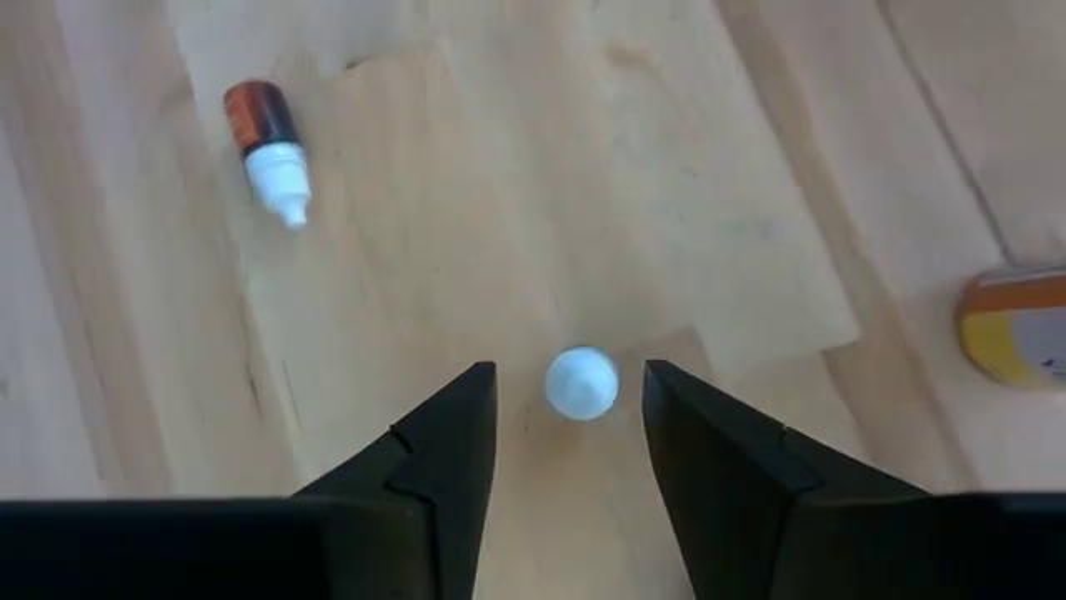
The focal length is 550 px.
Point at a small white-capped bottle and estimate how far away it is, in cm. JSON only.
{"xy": [257, 107], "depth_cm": 17.2}
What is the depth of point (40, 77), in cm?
20.4
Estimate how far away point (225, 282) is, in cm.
18.5
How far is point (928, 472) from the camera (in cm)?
15.0
